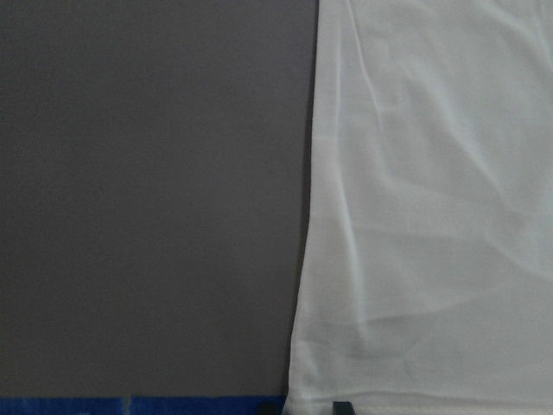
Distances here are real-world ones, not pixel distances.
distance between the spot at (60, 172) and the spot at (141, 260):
4.6 cm
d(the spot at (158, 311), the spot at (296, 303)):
5.4 cm
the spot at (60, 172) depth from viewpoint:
15.3 cm
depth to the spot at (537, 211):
17.0 cm
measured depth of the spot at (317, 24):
16.4 cm
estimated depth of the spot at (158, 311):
15.4 cm
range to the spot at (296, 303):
15.9 cm
